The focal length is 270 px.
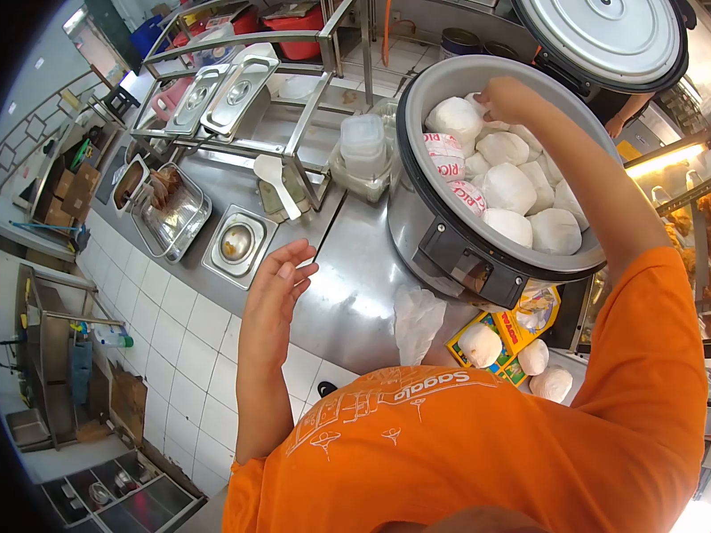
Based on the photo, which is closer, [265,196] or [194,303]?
[265,196]

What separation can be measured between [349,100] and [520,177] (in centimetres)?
56.3

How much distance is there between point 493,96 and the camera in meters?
0.285

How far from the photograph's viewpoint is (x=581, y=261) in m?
0.231

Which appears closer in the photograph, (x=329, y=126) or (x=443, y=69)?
(x=443, y=69)

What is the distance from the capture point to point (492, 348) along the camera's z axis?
0.467 metres

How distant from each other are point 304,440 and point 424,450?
0.382ft

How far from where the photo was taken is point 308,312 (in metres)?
0.564

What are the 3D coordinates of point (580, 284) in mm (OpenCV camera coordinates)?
(519, 45, 476)

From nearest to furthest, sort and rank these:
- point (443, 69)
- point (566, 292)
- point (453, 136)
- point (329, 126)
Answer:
point (443, 69) → point (453, 136) → point (566, 292) → point (329, 126)

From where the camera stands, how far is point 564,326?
0.479m

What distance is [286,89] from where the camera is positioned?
65.8 centimetres

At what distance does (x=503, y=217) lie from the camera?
1.020ft

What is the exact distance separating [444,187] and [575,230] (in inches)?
8.65

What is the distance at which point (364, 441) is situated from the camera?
197 mm

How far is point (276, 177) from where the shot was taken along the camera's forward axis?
556 millimetres

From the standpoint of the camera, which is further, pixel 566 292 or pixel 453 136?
pixel 566 292

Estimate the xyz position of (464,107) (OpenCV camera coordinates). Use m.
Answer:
(0.161, -0.248, 0.345)

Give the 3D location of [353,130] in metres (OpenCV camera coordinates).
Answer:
(-0.010, -0.251, 0.462)

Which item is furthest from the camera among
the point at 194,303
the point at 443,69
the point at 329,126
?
the point at 194,303

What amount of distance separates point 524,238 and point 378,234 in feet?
1.145

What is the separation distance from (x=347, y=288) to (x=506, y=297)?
367mm

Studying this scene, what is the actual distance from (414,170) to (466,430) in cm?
25.4
